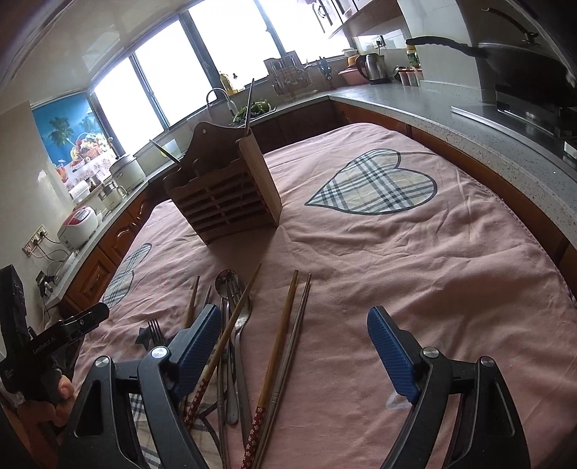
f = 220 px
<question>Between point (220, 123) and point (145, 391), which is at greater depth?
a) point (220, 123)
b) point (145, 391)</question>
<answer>a</answer>
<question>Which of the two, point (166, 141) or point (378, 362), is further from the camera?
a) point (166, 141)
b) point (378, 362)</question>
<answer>a</answer>
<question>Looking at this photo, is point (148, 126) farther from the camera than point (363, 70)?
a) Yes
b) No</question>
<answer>a</answer>
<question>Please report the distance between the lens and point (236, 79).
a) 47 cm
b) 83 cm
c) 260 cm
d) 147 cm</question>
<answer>d</answer>
